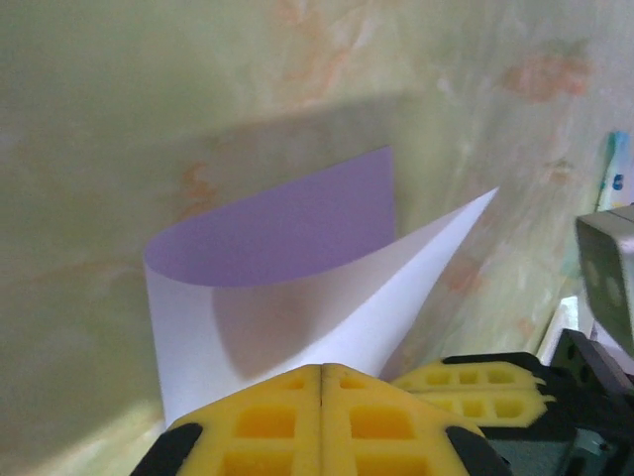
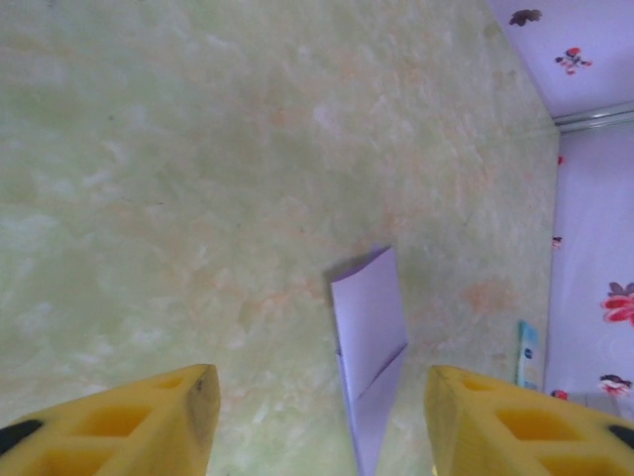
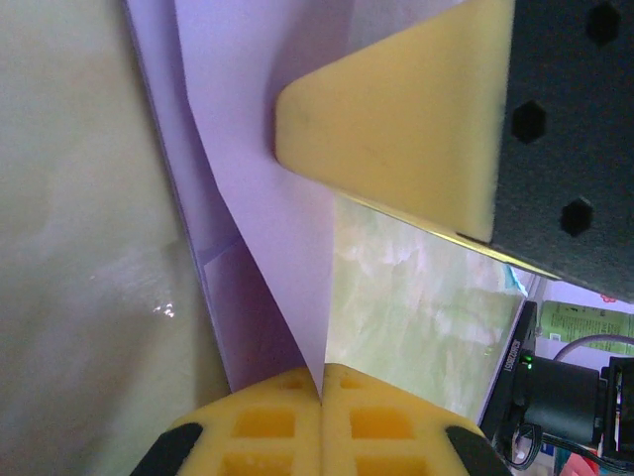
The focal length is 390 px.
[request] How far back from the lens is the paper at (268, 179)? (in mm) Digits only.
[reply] 75
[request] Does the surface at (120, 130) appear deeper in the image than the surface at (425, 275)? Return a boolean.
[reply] false
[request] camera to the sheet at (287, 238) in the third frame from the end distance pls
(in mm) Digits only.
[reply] 111
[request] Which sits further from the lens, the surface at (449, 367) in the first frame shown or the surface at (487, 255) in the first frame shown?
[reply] surface at (487, 255) in the first frame shown
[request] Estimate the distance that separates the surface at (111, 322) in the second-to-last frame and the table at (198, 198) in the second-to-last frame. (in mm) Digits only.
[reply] 79
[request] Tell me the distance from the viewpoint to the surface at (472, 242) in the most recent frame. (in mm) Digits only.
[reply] 60
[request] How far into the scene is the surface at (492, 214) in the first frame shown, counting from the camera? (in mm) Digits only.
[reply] 208
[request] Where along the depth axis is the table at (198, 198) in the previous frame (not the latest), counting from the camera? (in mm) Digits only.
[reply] 223
